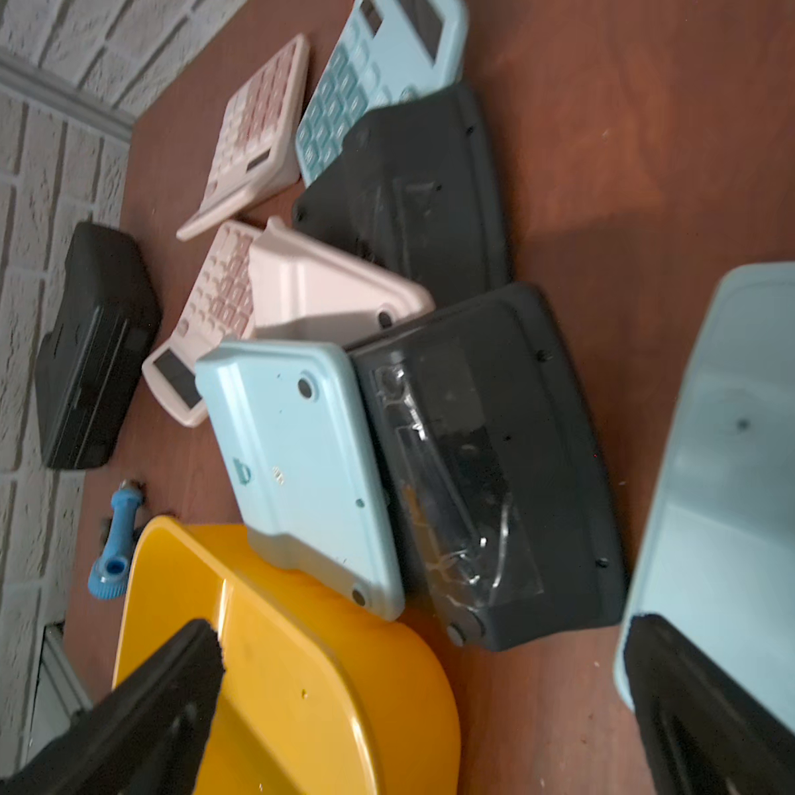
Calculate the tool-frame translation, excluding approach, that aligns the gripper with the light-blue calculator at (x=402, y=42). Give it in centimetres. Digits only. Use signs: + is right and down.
[-1.5, -13.5]
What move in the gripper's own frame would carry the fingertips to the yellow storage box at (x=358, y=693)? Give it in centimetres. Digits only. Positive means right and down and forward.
[-2.6, 7.9, 3.8]
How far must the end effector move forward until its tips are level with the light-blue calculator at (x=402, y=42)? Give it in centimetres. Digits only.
21.7
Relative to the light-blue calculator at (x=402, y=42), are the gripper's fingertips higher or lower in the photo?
lower
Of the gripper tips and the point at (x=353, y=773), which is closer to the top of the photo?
the gripper tips
